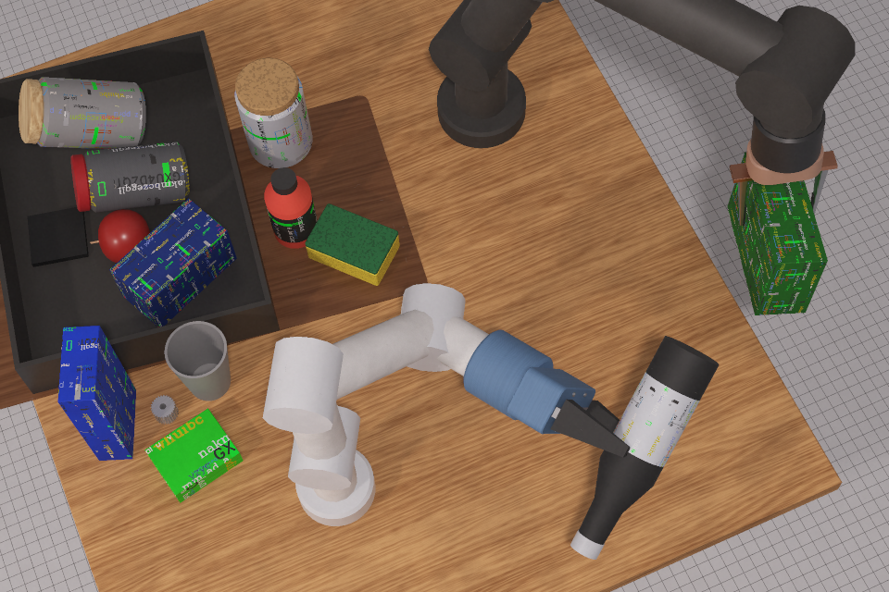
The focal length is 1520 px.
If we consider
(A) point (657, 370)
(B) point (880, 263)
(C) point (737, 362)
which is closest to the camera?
(A) point (657, 370)

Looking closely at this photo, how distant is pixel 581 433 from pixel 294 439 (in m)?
0.308

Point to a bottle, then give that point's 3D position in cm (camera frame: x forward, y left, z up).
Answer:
(290,208), at (178.6, 18.2, 10.3)

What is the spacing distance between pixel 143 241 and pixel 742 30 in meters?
0.738

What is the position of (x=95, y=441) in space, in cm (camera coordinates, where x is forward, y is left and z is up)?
(169.9, 39.1, -16.3)

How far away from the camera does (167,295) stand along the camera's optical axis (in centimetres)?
178.0

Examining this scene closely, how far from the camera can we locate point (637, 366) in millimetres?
1785

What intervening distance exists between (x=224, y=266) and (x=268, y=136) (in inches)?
6.59

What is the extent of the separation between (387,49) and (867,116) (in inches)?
44.90

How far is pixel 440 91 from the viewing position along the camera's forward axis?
192.1 centimetres

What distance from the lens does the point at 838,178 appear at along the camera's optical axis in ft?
8.873

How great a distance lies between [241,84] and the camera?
1812mm

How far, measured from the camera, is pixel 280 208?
5.862 feet

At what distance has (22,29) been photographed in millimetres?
2904

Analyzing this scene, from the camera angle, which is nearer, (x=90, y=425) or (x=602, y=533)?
(x=602, y=533)

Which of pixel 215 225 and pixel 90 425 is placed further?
pixel 215 225

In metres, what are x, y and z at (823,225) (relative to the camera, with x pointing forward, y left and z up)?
(2.665, -0.666, 0.124)

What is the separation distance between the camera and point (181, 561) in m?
1.701
